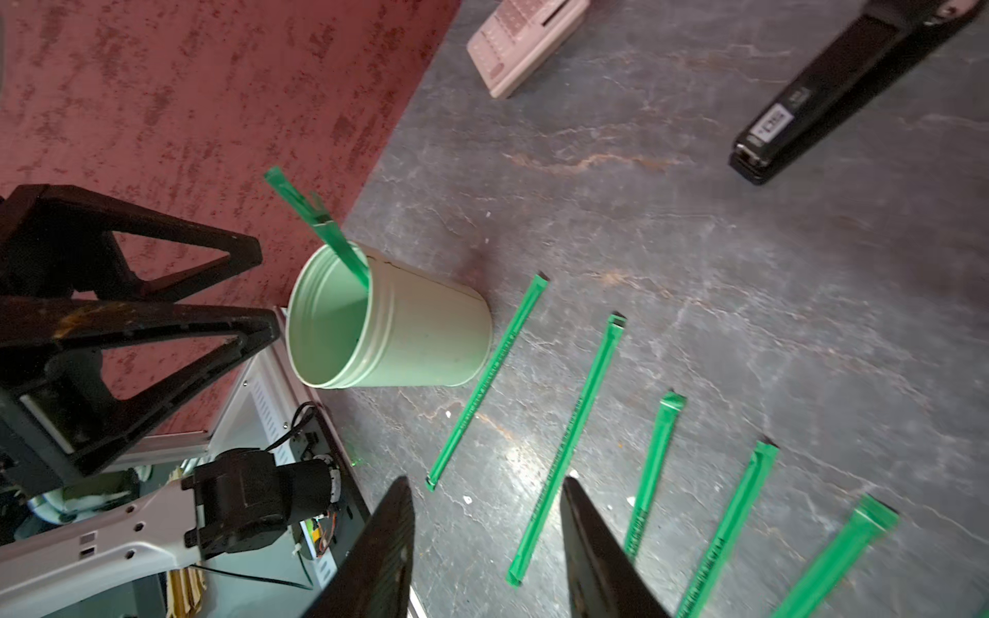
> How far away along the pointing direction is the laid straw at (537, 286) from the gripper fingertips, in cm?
24.9 cm
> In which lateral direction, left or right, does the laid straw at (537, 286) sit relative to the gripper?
right
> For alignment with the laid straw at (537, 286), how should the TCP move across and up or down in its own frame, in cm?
right by 4.6 cm and down by 5.1 cm
